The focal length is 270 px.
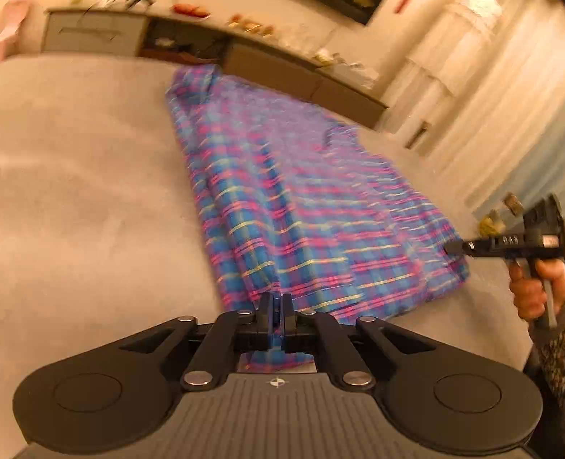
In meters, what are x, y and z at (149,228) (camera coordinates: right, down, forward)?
(-0.092, -0.001, 0.172)

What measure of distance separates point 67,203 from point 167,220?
0.079 meters

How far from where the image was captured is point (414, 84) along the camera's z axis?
5.120ft

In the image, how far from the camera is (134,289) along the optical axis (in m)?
0.139

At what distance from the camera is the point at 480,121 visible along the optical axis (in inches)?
56.64

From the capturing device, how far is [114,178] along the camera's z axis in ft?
0.603

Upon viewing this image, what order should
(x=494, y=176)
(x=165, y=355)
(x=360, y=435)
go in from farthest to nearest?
(x=494, y=176), (x=165, y=355), (x=360, y=435)

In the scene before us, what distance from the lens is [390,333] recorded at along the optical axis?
0.275ft

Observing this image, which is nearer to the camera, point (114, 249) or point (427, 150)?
point (114, 249)

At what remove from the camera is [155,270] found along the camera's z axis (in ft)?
0.506

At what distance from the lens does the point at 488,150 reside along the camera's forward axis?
140.1cm

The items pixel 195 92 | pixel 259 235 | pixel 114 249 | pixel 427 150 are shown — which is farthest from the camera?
pixel 427 150

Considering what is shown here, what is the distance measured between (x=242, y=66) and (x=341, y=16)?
81.4cm

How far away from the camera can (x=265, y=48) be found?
124.9 centimetres

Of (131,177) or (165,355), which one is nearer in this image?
(165,355)

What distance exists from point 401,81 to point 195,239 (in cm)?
207.7

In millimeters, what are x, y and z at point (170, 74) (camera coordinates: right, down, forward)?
(-191, -267, 380)

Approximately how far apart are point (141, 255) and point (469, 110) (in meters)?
2.178

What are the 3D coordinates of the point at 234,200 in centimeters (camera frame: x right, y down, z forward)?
(-3.5, -2.2, 19.9)

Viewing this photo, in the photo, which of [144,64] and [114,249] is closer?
[114,249]

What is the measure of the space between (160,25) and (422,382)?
5.242 ft

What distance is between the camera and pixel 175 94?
0.311 m

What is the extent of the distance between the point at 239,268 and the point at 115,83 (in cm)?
32.5
